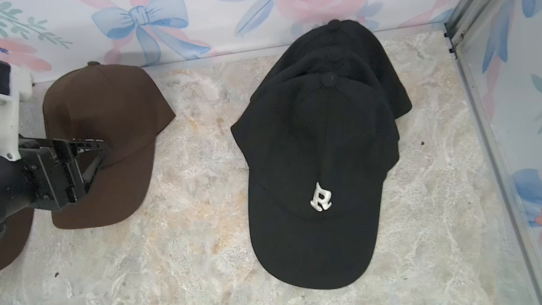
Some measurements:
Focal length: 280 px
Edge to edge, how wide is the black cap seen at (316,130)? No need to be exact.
That'd be about 20 cm.
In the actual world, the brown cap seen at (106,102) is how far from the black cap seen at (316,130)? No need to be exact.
About 28 cm apart.
